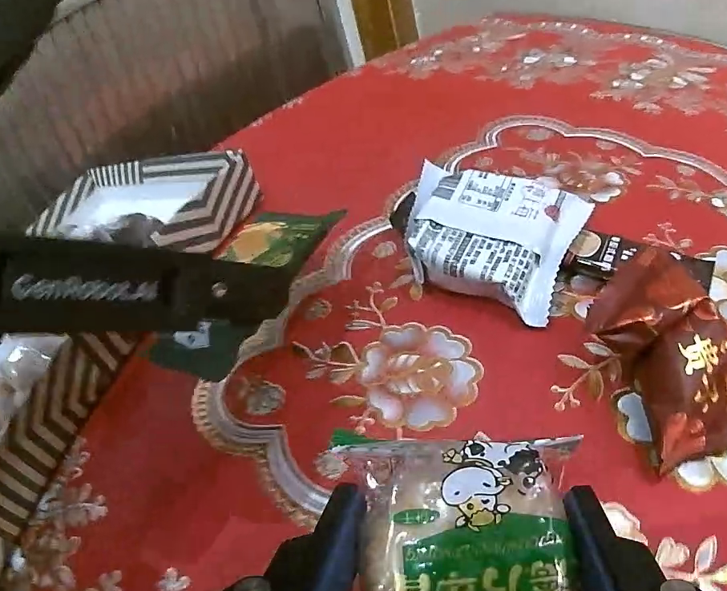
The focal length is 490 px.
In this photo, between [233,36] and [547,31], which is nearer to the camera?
[547,31]

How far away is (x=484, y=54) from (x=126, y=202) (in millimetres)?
354

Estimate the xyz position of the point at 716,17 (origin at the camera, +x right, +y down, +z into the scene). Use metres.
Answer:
(0.367, -0.345, 0.390)

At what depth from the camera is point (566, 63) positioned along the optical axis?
0.383 m

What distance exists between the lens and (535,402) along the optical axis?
0.157 meters

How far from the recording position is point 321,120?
393 millimetres

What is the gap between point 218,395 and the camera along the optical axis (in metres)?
0.201

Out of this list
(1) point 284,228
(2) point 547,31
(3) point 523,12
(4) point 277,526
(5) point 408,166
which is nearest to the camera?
(4) point 277,526

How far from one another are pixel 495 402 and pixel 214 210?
0.641 feet

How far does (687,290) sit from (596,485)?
68 millimetres

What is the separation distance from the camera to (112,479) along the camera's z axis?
18.7 cm

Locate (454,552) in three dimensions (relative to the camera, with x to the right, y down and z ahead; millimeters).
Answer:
(17, 52, 89)

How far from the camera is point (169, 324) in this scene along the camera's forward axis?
0.345 ft

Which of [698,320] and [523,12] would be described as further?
[523,12]

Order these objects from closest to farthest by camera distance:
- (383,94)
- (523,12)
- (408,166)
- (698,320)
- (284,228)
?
(698,320) < (284,228) < (408,166) < (383,94) < (523,12)

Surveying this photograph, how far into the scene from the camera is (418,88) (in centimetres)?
39.5

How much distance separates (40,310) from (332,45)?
729mm

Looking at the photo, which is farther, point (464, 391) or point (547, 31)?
point (547, 31)

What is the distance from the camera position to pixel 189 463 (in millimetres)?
181

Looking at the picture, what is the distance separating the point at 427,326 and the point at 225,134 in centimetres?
54.4

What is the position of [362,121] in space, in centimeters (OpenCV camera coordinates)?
(-0.5, -13.5, 36.8)

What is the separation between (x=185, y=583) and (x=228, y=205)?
0.205 metres

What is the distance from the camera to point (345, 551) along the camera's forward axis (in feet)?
0.291
